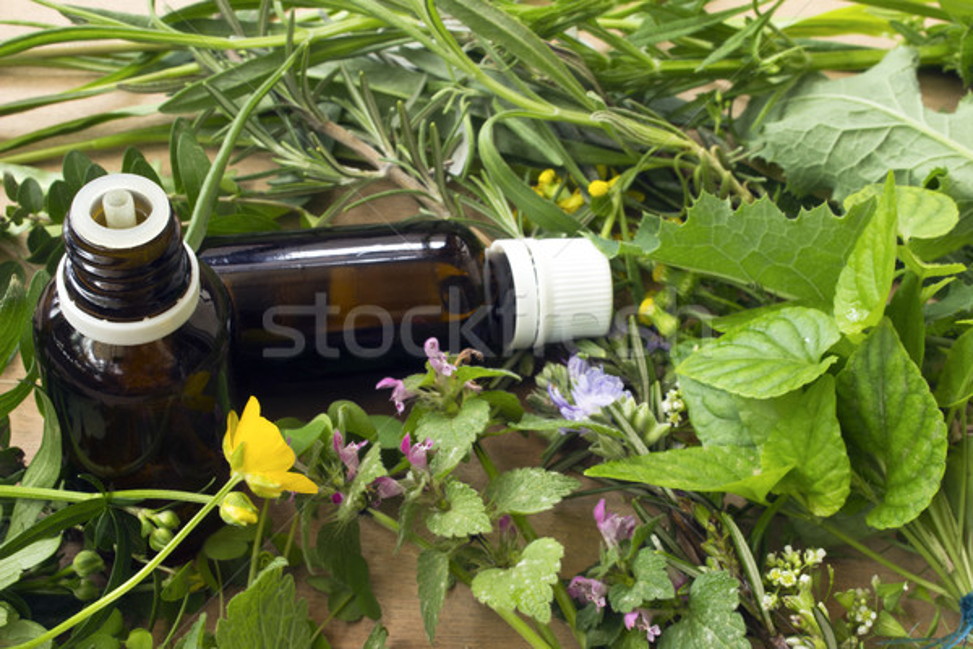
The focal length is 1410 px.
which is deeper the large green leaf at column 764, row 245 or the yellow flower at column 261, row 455 the large green leaf
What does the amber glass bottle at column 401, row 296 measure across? 27 mm
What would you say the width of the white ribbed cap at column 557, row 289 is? 23 mm
